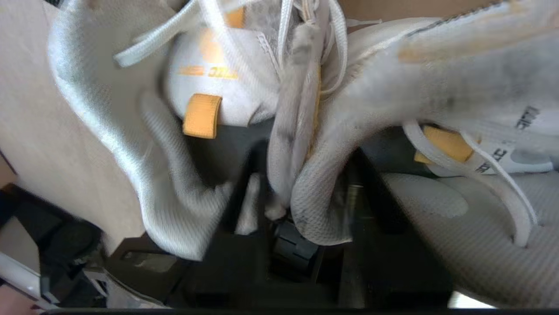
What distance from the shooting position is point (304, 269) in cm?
36.9

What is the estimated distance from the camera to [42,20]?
1.436 ft

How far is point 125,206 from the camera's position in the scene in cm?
78.2

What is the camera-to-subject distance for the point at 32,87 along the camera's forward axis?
59.0 centimetres

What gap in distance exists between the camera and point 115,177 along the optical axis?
0.702m
